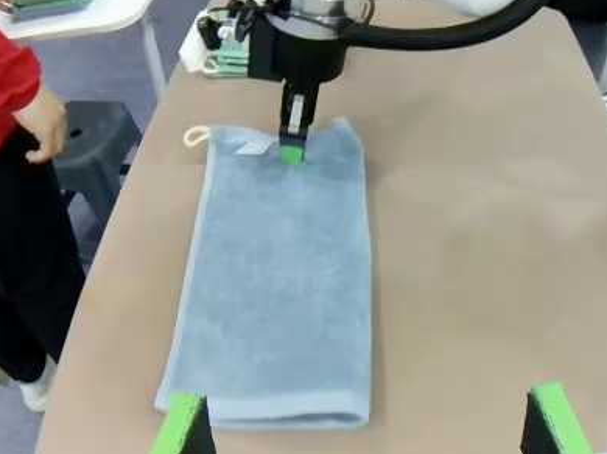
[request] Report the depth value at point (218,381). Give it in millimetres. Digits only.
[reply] 464
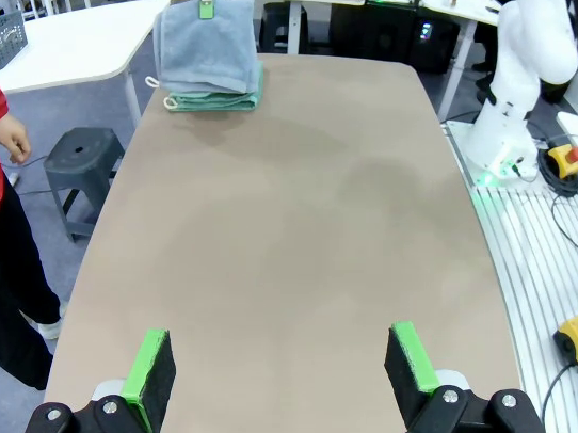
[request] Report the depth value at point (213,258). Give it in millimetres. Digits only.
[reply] 512
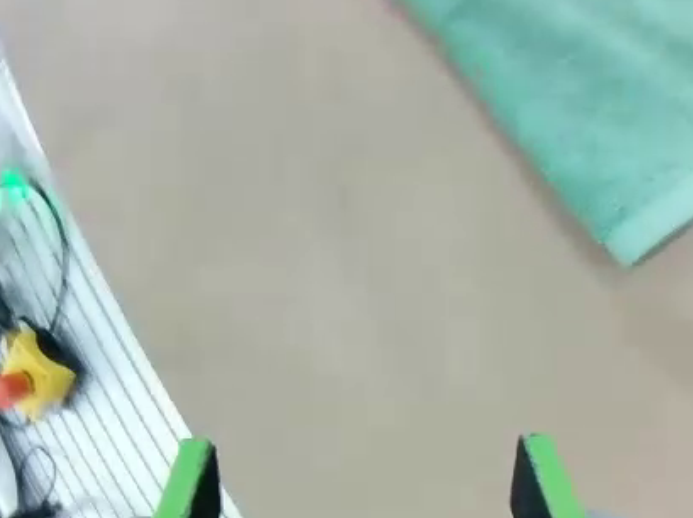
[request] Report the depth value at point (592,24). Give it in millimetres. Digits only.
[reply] 321
